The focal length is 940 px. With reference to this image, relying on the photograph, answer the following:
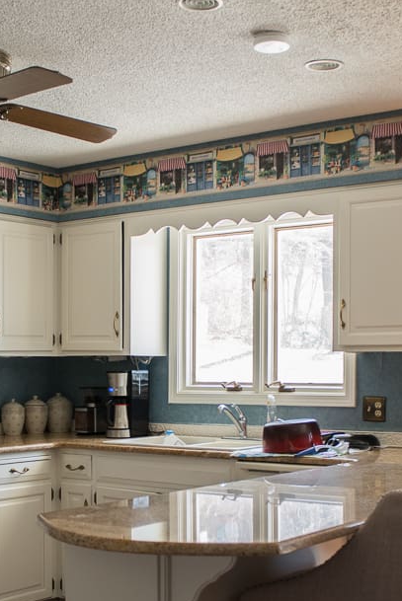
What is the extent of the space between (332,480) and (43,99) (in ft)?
7.11

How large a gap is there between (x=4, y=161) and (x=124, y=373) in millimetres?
1362

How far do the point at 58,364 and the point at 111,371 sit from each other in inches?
17.9

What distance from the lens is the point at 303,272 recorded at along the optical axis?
16.3 feet

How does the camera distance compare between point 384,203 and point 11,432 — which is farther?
point 11,432

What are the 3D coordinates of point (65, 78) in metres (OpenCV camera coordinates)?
(-0.40, -0.65, 2.86)

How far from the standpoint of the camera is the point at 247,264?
522cm

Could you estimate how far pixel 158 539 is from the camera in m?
1.99

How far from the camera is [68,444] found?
4.91 metres

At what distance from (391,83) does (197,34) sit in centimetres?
101

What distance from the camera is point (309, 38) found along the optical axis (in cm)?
350

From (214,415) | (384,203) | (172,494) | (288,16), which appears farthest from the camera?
(214,415)

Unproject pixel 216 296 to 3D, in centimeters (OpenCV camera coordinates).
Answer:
(9, -2, 533)

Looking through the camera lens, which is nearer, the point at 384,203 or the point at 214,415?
the point at 384,203

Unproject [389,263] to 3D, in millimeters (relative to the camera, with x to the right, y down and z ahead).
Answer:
(848, -160, 4278)

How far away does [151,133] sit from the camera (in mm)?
4886

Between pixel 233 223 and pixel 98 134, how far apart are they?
1.60m

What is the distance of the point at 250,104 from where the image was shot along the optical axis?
171 inches

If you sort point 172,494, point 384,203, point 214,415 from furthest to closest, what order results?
point 214,415
point 384,203
point 172,494

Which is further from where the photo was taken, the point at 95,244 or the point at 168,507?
the point at 95,244

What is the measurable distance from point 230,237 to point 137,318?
68 cm

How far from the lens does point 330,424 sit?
4.71m

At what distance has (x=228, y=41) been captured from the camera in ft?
11.5
